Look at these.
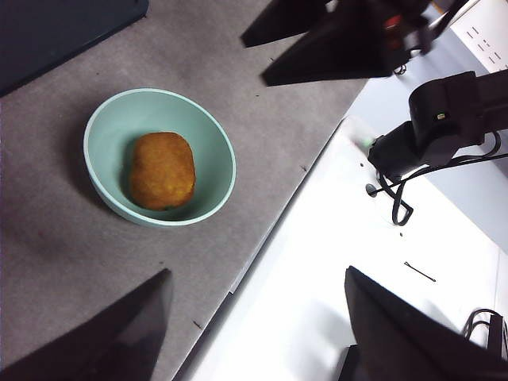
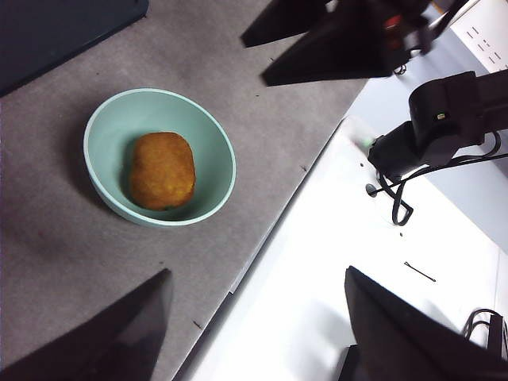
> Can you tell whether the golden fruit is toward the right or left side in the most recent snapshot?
left
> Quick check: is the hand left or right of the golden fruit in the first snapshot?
right
